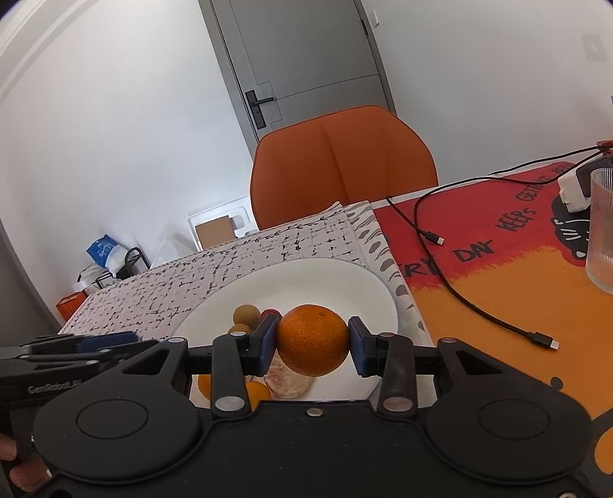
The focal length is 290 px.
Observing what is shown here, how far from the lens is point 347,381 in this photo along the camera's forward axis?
186 millimetres

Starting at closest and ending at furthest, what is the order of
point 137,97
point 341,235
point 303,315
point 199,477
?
point 199,477
point 303,315
point 341,235
point 137,97

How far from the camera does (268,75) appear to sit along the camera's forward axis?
1360 millimetres

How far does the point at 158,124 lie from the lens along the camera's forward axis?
4.689 ft

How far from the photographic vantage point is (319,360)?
0.111 m

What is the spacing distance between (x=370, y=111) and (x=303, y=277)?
60.9 centimetres

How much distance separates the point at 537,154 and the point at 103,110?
221.6 centimetres

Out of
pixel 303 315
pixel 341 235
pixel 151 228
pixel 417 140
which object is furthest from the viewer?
pixel 151 228

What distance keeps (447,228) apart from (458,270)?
9.1 cm

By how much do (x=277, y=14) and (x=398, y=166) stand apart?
129.4 centimetres

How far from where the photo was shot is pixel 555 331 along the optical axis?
16.2cm

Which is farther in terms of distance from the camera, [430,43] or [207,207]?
[207,207]

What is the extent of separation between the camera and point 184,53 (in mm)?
1244

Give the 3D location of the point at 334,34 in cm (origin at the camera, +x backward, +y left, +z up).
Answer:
(-126.4, -10.9, 122.9)

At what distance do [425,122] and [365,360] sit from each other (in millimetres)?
1337

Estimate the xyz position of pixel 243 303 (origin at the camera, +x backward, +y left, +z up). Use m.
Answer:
(-0.286, 0.073, -0.052)

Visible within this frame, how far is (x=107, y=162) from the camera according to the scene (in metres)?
1.485

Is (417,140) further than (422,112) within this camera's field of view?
No

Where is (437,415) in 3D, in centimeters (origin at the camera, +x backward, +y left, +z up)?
(-5.0, -2.6, -3.5)

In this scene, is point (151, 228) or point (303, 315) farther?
point (151, 228)

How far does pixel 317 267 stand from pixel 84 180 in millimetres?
2130

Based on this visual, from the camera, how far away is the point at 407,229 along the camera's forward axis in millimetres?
364

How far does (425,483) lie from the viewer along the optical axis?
0.033m
